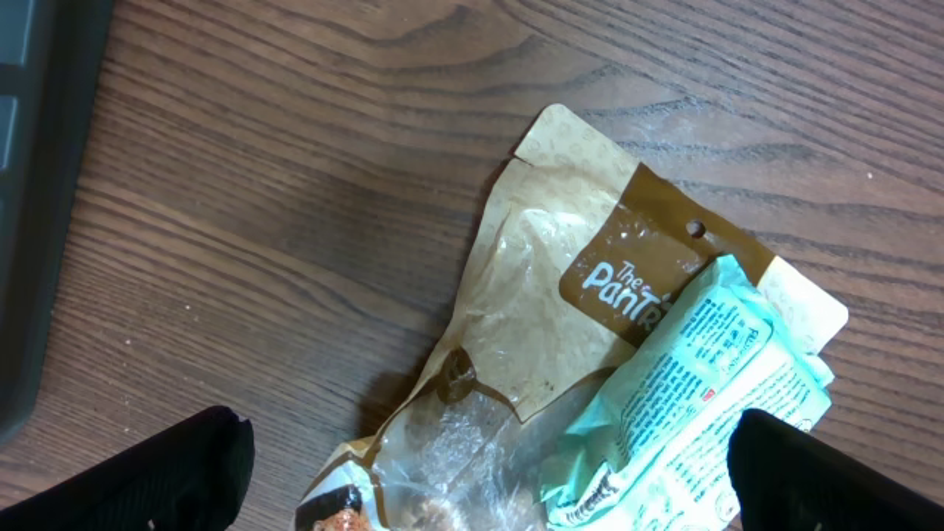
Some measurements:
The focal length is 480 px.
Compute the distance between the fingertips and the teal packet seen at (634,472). The teal packet seen at (634,472) is 4 inches away.
